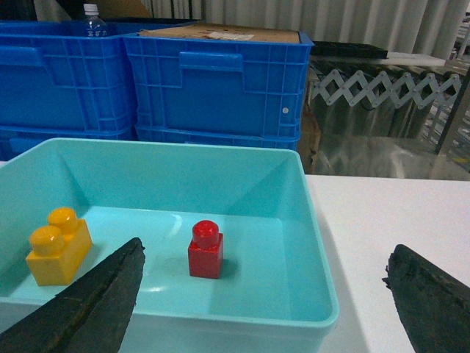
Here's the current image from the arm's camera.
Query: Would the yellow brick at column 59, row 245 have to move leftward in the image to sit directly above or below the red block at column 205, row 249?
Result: No.
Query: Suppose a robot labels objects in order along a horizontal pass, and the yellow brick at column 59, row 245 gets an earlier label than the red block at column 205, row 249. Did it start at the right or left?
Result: Left.
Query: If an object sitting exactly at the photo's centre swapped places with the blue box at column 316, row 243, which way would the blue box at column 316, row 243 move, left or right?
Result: Left.
